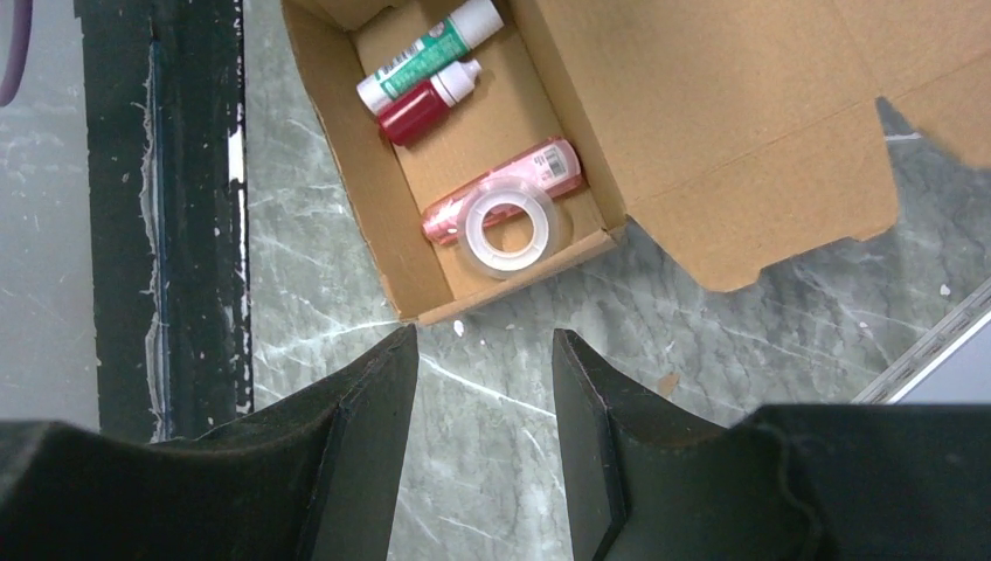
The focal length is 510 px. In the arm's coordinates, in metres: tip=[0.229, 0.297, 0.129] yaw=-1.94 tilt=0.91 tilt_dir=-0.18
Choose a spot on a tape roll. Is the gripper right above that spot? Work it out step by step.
Tape roll: pixel (500, 193)
Where the gripper would land: (548, 317)
Error right in the picture ≈ -0.019 m
Error up in the picture ≈ 0.060 m
Picture right, in the arm's axes = (cos(yaw), sin(yaw)) = (cos(-1.94), sin(-1.94)) = (-0.361, -0.933)
Picture up, in the arm's axes = (-sin(yaw), cos(yaw)) = (0.933, -0.361)
Move = error right × picture right + error up × picture up = -0.019 × (-0.361, -0.933) + 0.060 × (0.933, -0.361) = (0.063, -0.004) m
New position = tip + move = (0.229, 0.297) + (0.063, -0.004) = (0.292, 0.293) m
Length of the move = √(0.063² + (-0.004)²) = 0.063 m
Lined up (within 0.02 m)? 0.063 ≥ 0.02, so no
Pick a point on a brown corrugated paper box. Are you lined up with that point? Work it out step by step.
Brown corrugated paper box: pixel (707, 96)
Where the gripper would land: (548, 317)
Error right in the picture ≈ 0.069 m
Error up in the picture ≈ 0.085 m
Picture right, in the arm's axes = (cos(yaw), sin(yaw)) = (cos(-1.94), sin(-1.94)) = (-0.361, -0.933)
Picture up, in the arm's axes = (-sin(yaw), cos(yaw)) = (0.933, -0.361)
Move = error right × picture right + error up × picture up = 0.069 × (-0.361, -0.933) + 0.085 × (0.933, -0.361) = (0.054, -0.095) m
New position = tip + move = (0.229, 0.297) + (0.054, -0.095) = (0.283, 0.202) m
Length of the move = √(0.054² + (-0.095)²) = 0.109 m
Lined up (within 0.02 m)? 0.109 ≥ 0.02, so no
